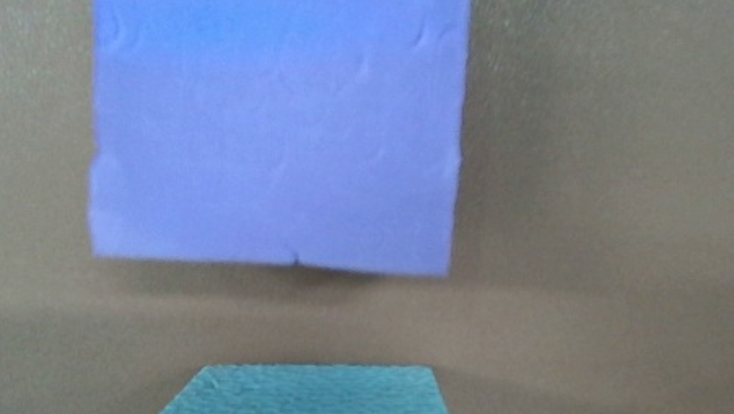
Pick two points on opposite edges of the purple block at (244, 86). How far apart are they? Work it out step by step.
Real size ≈ 5.8 cm
Edges: (94, 86), (465, 88)
Size in pixels = sqrt((465 - 94)^2 + (88 - 86)^2) = 371 px
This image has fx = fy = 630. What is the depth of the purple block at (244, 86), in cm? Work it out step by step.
Depth = focal length * real size / size in pixels = 630 * 5.8 / 371 = 9.8 cm
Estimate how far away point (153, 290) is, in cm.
16.5
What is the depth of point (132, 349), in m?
0.169
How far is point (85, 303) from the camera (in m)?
0.167
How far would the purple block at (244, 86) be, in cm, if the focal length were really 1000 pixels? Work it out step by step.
Depth = focal length * real size / size in pixels = 1000 * 5.8 / 371 = 15.6 cm
